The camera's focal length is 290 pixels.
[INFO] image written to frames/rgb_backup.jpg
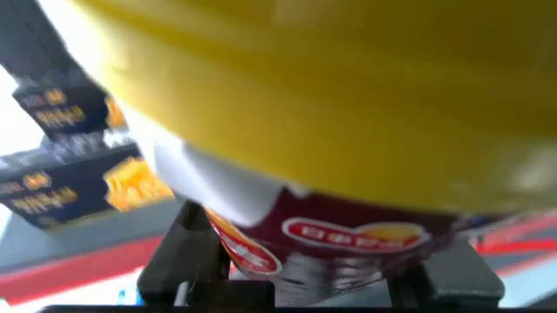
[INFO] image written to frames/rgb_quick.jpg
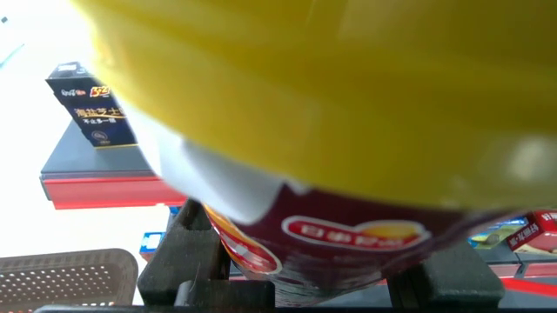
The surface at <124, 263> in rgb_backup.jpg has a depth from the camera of 342mm.
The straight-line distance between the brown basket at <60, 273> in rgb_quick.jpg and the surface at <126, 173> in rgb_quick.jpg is 133mm.
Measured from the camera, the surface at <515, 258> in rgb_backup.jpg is 829mm away.
